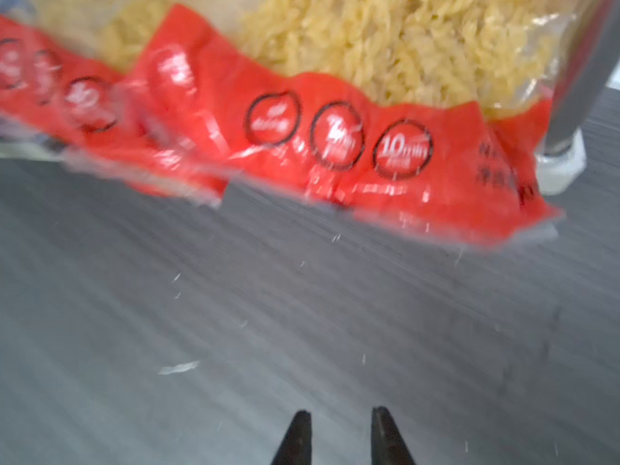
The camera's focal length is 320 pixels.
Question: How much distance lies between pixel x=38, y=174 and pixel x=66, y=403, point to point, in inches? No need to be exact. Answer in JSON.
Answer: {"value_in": 7}

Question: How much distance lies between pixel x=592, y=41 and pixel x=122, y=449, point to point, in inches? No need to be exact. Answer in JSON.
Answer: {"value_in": 11}

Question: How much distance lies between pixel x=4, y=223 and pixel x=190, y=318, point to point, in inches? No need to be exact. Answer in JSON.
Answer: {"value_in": 7}

